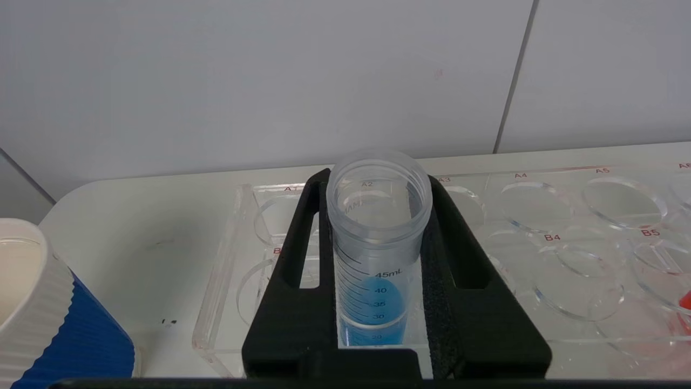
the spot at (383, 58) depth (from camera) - 23.8 cm
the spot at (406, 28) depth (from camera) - 22.4 cm
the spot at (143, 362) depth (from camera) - 20.6 cm
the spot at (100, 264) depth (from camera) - 25.8 cm
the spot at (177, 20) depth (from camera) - 21.8 cm
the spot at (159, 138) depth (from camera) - 28.4 cm
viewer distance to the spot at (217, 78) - 24.7 cm
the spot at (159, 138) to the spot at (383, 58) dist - 19.0 cm
